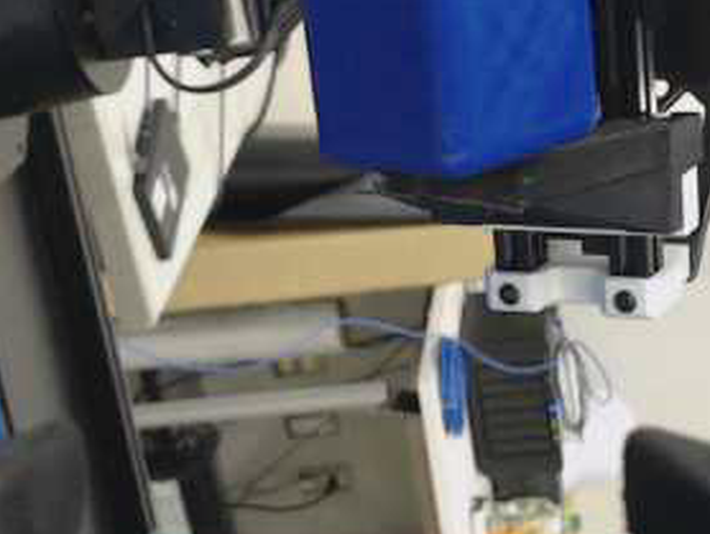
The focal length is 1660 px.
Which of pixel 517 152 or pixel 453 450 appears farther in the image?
pixel 453 450

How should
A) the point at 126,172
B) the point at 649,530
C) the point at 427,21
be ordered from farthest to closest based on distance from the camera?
the point at 126,172
the point at 427,21
the point at 649,530

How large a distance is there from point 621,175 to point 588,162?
0.013m

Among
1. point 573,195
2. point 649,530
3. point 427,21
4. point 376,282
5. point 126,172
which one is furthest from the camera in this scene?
point 376,282

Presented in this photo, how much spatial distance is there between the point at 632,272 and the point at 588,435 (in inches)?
81.56

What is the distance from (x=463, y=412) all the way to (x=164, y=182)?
3.987ft

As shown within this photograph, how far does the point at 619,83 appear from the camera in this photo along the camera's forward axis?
0.379 meters

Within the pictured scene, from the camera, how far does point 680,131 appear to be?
14.46 inches

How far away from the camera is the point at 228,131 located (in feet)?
4.603

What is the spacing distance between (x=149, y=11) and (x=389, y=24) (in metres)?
0.454

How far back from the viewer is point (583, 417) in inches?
94.46

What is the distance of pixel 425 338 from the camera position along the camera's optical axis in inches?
91.30

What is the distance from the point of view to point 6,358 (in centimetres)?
82.8

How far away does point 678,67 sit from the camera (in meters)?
0.396

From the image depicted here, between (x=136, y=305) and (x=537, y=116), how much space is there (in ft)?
2.788

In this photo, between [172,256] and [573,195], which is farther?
[172,256]

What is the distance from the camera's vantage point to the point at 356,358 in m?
2.456

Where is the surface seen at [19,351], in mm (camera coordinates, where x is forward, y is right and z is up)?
(835, -168, -42)

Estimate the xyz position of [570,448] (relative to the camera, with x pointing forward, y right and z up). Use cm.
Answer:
(242.1, 31.7, -26.6)

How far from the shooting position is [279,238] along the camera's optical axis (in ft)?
7.408

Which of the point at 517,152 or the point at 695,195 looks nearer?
the point at 517,152

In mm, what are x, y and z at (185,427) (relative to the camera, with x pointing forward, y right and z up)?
(2535, -260, -246)

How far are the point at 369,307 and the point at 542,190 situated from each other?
2.111m
